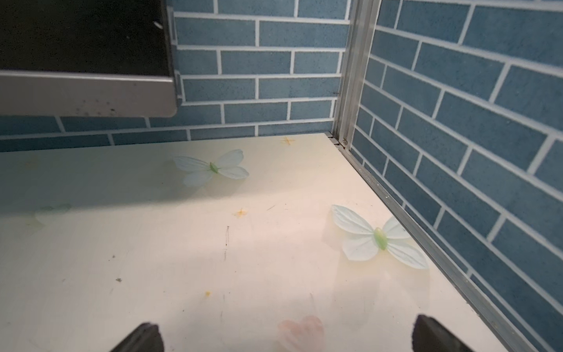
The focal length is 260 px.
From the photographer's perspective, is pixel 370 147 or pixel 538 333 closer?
pixel 538 333

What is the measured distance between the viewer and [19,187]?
31.9 centimetres

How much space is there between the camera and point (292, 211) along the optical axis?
12.62 inches

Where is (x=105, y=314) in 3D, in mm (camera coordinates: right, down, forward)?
(-138, 102, 205)

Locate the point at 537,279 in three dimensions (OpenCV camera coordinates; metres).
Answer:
(0.235, 0.089, 0.244)

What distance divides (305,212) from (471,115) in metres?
0.208

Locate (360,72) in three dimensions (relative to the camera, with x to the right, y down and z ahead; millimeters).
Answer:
(137, -166, 458)

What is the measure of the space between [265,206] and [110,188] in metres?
0.198

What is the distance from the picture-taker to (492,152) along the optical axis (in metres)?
0.273

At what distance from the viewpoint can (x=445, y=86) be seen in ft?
1.044

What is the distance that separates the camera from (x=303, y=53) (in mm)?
448

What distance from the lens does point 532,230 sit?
0.245 meters

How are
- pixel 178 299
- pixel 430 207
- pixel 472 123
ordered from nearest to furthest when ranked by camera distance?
pixel 178 299 → pixel 472 123 → pixel 430 207

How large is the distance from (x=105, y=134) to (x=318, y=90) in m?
0.366

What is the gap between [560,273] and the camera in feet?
0.743

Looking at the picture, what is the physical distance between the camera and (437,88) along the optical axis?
0.327m

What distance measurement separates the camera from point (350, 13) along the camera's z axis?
0.438m

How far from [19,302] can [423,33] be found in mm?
489

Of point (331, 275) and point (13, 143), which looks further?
point (13, 143)

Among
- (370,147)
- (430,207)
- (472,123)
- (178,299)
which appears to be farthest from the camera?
(370,147)

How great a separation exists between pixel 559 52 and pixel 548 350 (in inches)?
9.50

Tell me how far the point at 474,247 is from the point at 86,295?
0.391 m

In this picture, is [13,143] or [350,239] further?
[13,143]
